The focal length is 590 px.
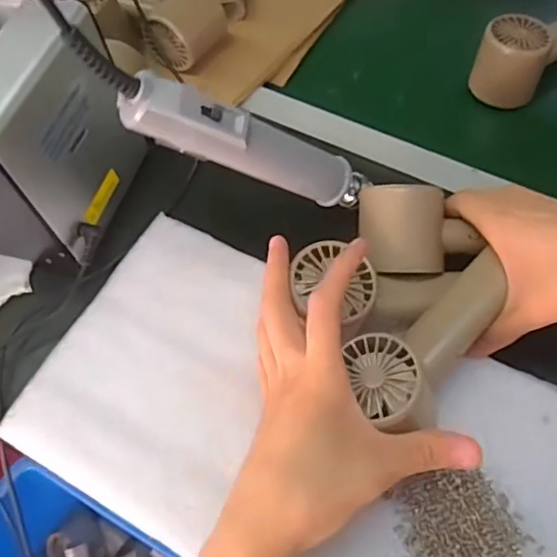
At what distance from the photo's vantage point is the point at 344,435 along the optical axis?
293 millimetres

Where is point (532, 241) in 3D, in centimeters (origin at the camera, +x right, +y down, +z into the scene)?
(14.6, -2.1, 32.9)

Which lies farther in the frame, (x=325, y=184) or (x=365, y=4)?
(x=365, y=4)

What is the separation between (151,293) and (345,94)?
0.250m

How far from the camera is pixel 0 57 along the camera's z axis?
35.6cm

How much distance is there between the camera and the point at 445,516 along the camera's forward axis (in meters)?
0.335

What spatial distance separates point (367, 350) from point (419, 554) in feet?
0.377

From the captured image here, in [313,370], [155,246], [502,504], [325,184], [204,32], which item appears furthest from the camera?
[204,32]

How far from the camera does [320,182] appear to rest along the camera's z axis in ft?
1.282

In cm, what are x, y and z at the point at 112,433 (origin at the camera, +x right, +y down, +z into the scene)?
(-10.4, 9.7, 38.2)

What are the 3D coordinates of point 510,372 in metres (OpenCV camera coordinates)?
(0.149, 0.060, 0.372)

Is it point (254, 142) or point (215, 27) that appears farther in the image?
point (215, 27)

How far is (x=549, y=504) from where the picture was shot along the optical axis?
332 millimetres

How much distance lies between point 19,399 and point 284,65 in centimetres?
35.8

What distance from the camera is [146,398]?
0.393 m

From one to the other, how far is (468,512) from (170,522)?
17.1 cm

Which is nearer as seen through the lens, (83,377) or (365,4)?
(83,377)

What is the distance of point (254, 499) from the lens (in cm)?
28.5

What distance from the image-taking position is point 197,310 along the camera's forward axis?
0.419 m

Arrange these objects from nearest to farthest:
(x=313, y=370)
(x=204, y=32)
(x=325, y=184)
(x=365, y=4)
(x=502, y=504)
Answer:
(x=313, y=370), (x=502, y=504), (x=325, y=184), (x=204, y=32), (x=365, y=4)

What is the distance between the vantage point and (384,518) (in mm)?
341

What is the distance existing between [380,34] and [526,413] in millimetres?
373

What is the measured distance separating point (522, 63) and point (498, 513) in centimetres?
33.6
